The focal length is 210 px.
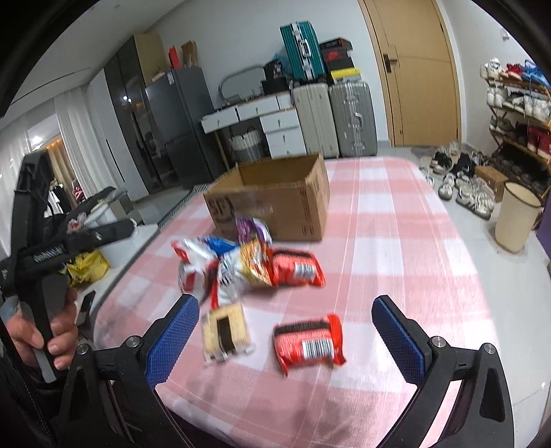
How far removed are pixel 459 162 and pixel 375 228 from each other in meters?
1.737

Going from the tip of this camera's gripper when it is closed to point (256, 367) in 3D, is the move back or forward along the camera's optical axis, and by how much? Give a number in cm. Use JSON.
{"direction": "forward", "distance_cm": 8.6}

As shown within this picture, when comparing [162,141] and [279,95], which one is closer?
[279,95]

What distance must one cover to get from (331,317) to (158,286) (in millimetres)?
340

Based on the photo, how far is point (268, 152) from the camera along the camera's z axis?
2.249 meters

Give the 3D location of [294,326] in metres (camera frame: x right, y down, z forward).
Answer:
(0.010, 0.099, 0.223)

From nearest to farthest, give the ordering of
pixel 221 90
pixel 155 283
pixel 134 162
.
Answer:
1. pixel 155 283
2. pixel 221 90
3. pixel 134 162

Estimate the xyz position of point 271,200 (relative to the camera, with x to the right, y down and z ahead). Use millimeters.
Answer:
(-23, -62, 339)

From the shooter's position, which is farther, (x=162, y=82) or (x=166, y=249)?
(x=162, y=82)

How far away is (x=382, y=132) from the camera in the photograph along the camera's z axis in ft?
6.826

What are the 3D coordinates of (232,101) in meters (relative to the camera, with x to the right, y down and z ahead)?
(-0.652, -1.686, 2.146)

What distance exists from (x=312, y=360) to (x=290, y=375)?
31 mm

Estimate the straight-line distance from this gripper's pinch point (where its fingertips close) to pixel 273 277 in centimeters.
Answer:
14.9

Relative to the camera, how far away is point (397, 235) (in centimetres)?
33.6

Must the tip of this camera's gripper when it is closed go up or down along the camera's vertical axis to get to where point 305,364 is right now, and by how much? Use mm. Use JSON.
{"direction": "down", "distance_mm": 105}

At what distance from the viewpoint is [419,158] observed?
1.780m

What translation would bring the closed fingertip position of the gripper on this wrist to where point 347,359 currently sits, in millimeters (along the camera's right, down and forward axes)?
(68, 97, 71)

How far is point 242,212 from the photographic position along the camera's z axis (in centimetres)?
37.6

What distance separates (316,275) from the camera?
29.3 cm

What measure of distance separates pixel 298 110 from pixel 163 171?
216.2 cm

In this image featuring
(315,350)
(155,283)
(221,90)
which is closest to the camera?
(315,350)

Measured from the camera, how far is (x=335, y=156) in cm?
194.0

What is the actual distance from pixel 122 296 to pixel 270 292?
0.360 m

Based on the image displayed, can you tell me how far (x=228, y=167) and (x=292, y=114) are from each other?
105.0 centimetres

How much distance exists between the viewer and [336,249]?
1.137ft

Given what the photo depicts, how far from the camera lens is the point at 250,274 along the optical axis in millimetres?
279

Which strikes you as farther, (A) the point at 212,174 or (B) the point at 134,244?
(A) the point at 212,174
